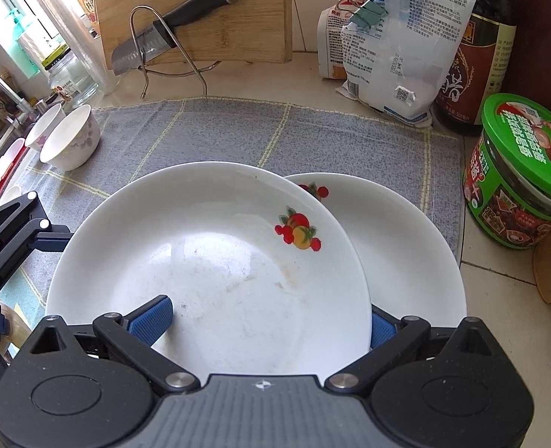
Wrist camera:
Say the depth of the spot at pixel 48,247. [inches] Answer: 5.4 in
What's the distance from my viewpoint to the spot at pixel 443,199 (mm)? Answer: 195 mm
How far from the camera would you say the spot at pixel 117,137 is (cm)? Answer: 33.8 cm
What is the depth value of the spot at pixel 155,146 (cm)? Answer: 30.4 cm
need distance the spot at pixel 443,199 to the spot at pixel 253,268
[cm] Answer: 16.3 cm
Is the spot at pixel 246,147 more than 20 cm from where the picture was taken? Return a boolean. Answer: true
